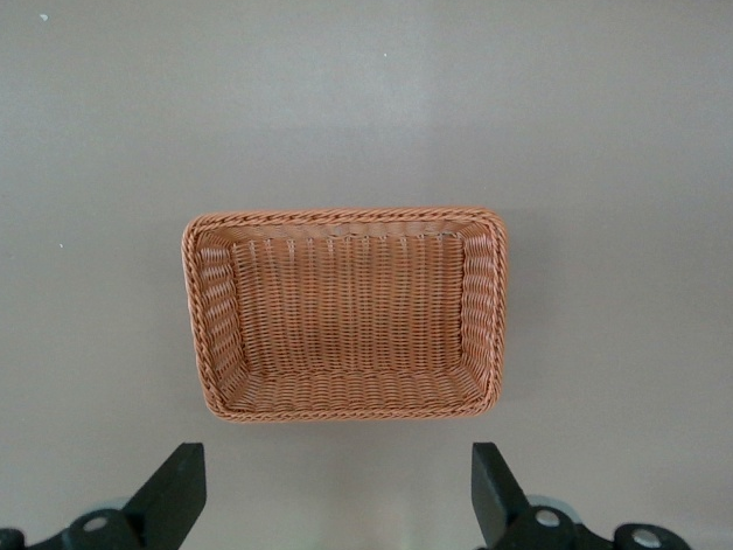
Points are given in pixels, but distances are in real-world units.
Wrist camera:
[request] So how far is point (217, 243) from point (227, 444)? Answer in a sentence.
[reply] I get 27.4 cm.
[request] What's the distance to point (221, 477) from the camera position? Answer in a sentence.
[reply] It's roughly 60.5 cm from the lens.
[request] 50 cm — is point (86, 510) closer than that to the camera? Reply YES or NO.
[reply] NO
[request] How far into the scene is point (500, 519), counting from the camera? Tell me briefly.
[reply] Somewhere near 11.5 cm.
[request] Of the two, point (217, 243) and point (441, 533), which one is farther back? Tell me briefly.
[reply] Looks like point (441, 533).
